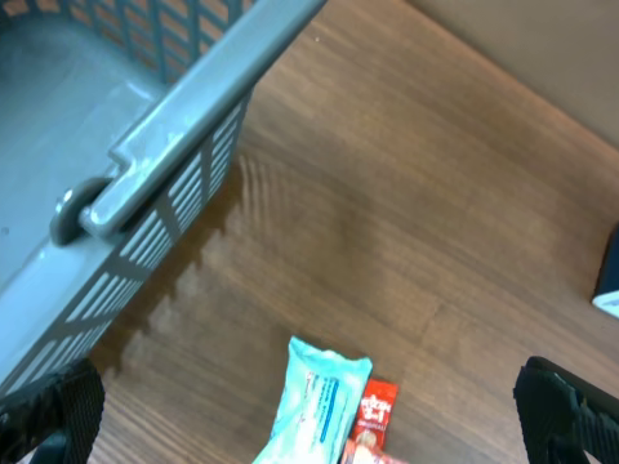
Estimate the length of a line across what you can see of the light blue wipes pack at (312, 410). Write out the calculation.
True size ≈ 6.6 cm
Edge pixels: (280, 401), (352, 422)
Size in pixels = √((352 − 280)² + (422 − 401)²) = 75 px
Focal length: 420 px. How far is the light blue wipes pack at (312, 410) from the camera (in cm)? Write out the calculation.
Depth = focal length × true size ÷ size in pixels = 420 × 6.6 ÷ 75 = 37.0 cm
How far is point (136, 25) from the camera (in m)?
0.33
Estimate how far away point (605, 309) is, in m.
0.44
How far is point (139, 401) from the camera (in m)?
0.35
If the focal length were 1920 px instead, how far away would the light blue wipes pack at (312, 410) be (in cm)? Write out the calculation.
Depth = focal length × true size ÷ size in pixels = 1920 × 6.6 ÷ 75 = 169.0 cm
